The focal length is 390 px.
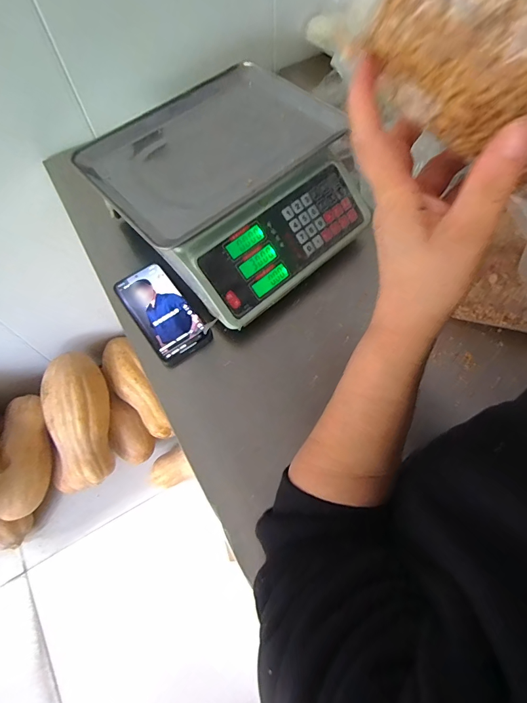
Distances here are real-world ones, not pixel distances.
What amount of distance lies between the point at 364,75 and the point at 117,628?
4.866 feet

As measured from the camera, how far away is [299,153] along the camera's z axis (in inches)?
20.20

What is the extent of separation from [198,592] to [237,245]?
130.7 cm

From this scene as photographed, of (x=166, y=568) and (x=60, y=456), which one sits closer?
(x=60, y=456)

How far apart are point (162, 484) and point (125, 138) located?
91.9 centimetres

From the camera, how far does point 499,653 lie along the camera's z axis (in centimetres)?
12.5

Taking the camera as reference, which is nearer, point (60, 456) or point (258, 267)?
point (258, 267)

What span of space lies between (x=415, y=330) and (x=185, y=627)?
144.6 centimetres

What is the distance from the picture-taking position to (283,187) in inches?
20.15

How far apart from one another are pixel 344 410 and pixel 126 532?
4.478ft

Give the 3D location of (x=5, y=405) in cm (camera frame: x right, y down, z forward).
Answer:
(-72.0, 15.1, 108.2)

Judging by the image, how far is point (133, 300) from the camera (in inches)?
22.06

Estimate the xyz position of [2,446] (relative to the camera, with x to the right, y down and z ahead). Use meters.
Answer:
(-0.684, 0.248, 1.015)

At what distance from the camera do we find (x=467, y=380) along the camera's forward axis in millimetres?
507

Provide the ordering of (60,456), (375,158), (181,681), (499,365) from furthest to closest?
(181,681) → (60,456) → (499,365) → (375,158)

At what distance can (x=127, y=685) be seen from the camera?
1.11 meters

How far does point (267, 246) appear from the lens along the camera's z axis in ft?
1.72

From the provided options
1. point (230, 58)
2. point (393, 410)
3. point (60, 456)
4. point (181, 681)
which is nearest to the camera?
point (393, 410)

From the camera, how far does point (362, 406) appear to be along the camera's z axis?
8.99 inches

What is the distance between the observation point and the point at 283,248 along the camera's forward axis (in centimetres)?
53.1

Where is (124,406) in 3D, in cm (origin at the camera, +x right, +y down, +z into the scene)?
(-41.6, 16.6, 116.2)

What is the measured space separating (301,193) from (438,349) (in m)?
0.28

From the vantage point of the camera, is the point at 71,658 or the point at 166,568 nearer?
the point at 71,658
